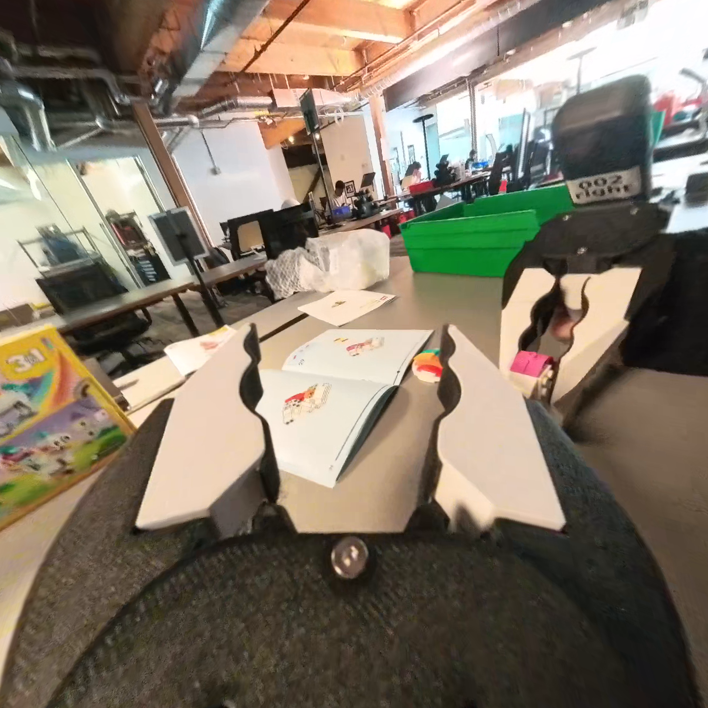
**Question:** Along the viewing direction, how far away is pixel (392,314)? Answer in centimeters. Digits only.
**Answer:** 47.8

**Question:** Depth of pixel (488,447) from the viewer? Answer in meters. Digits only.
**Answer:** 0.074

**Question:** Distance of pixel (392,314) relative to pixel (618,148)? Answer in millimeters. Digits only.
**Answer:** 320

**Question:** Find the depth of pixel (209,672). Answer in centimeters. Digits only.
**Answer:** 3.9

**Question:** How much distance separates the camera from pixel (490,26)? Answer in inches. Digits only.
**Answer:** 176.2

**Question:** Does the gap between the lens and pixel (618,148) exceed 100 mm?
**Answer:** yes

